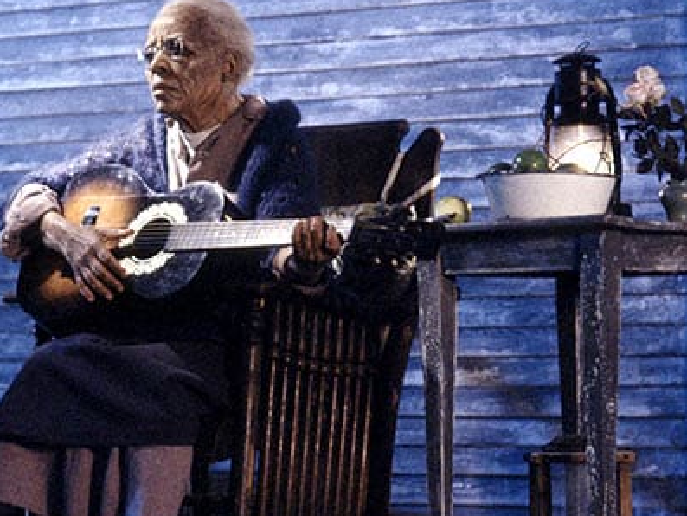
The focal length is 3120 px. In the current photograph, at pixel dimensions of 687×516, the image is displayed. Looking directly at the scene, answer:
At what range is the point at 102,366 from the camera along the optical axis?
702cm

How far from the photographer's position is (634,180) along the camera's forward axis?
892cm

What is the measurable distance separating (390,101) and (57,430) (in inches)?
118

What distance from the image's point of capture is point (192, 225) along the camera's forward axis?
732 cm

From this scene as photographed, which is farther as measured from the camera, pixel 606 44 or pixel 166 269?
pixel 606 44

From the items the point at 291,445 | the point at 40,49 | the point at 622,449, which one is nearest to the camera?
the point at 291,445

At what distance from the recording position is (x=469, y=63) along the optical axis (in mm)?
9450

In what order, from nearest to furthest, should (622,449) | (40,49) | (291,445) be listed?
1. (291,445)
2. (622,449)
3. (40,49)

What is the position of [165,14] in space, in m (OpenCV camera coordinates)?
(-0.46, -0.63, 8.11)

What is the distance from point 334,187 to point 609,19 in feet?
3.96

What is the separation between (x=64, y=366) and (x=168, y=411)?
0.25 metres

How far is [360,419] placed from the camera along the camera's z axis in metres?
7.61

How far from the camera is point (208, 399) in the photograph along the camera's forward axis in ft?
23.5

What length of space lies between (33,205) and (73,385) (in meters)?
0.98

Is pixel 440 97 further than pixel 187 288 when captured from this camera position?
Yes

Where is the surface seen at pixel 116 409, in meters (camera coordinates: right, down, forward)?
(-0.50, 0.34, 6.92)

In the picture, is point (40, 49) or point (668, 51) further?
point (40, 49)

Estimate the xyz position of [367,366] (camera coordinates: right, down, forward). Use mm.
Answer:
(59, 263, 7575)

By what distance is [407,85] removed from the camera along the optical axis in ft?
31.4

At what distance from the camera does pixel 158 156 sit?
26.6ft

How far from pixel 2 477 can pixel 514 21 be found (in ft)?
10.3

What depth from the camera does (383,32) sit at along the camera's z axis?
9.64 metres

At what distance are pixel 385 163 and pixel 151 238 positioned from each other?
0.98 metres
